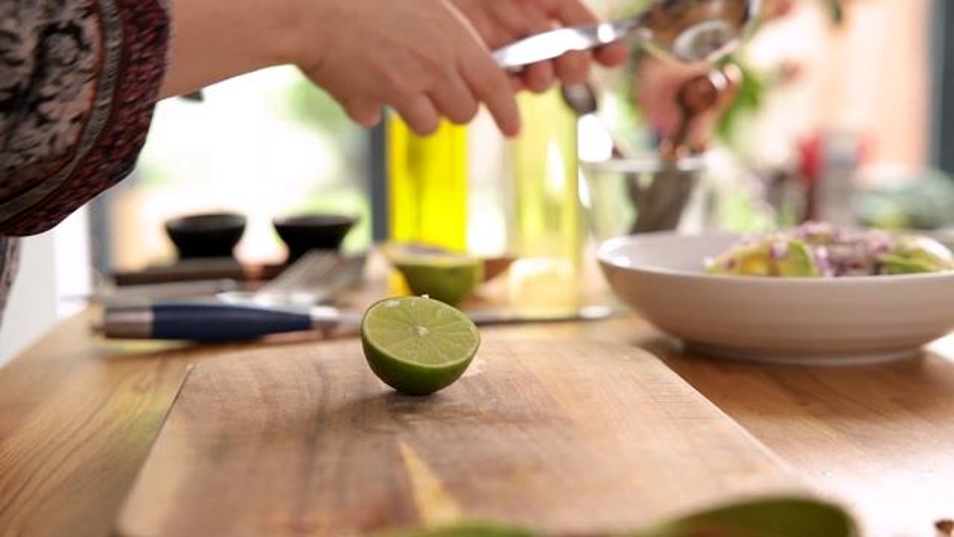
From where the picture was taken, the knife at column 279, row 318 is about 1.13 m away.
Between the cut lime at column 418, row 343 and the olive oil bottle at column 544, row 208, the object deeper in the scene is the olive oil bottle.
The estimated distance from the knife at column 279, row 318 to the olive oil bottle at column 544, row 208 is 0.28 m.
